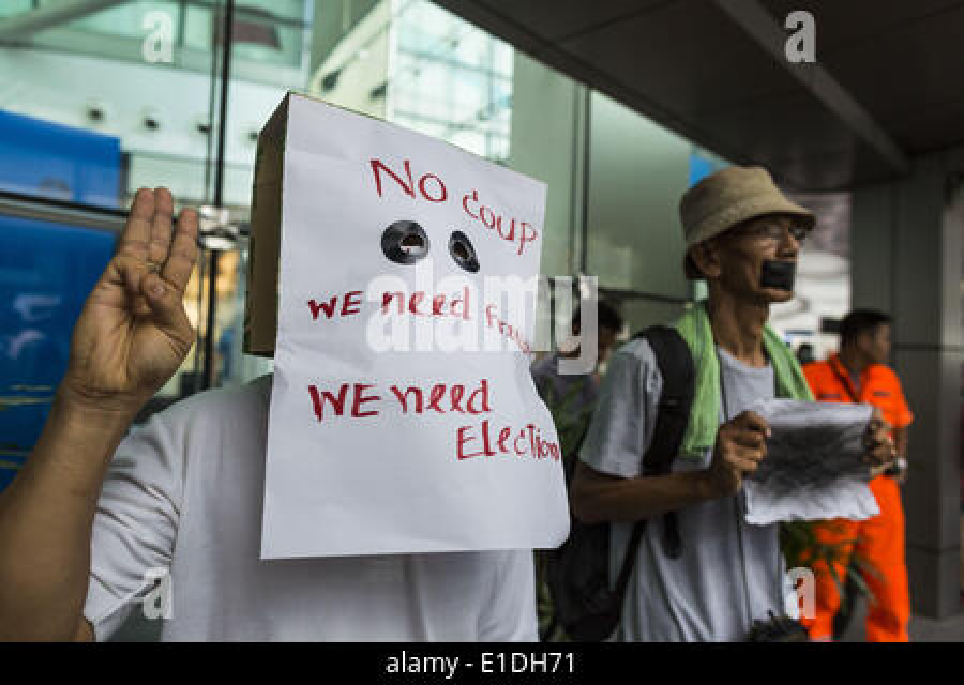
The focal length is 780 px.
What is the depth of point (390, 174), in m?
0.798
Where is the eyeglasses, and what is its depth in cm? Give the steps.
Position in the image: (774, 232)
Endpoints: (733, 232), (808, 232)
Apparent size = 808 − 733 = 75 px
Physical size ≈ 13.2 cm
Depth = focal length × physical size ÷ apparent size = 780 × 13.2 ÷ 75 = 137.3 cm
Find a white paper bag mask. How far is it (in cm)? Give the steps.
Position in the image: (397, 343)
Endpoints: (358, 116), (435, 549)
Apparent size = √((435 − 358)² + (549 − 116)²) = 440 px
Physical size ≈ 43.8 cm
Depth = focal length × physical size ÷ apparent size = 780 × 43.8 ÷ 440 = 77.6 cm
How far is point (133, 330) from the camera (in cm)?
71.2
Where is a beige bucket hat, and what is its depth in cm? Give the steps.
Position in the image: (731, 206)
Endpoints: (682, 221), (778, 189)
Apparent size = √((778 − 682)² + (221 − 189)²) = 101 px
Physical size ≈ 18.1 cm
Depth = focal length × physical size ÷ apparent size = 780 × 18.1 ÷ 101 = 139.8 cm
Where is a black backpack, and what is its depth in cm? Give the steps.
Position in the image: (592, 540)
Endpoints: (570, 638), (688, 347)
Apparent size = √((688 − 570)² + (638 − 347)²) = 314 px
Physical size ≈ 54.7 cm
Depth = focal length × physical size ÷ apparent size = 780 × 54.7 ÷ 314 = 135.9 cm
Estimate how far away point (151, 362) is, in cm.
70.0
